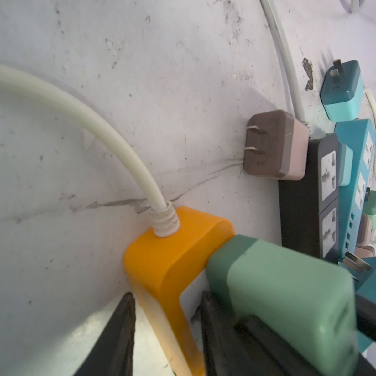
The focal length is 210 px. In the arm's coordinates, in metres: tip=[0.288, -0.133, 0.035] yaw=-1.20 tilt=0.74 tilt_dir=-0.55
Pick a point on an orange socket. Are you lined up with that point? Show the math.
Orange socket: pixel (167, 261)
Spot straight below the gripper: (168, 307)
Gap right in the image ≈ -0.004 m
Gap up in the image ≈ 0.022 m
Image right, in the arm's axes = (cos(yaw), sin(yaw)) = (cos(-1.20), sin(-1.20)) = (0.362, -0.932)
Image up, in the arm's axes = (-sin(yaw), cos(yaw)) = (0.932, 0.362)
Move = gap right × image right + gap up × image up = -0.004 × (0.362, -0.932) + 0.022 × (0.932, 0.362) = (0.019, 0.012) m
New position = tip + move = (0.288, -0.133) + (0.019, 0.012) = (0.307, -0.121) m
Distance to move = √(0.019² + 0.012²) = 0.022 m
Lined up (within 0.02 m)? 0.022 ≥ 0.02, so no
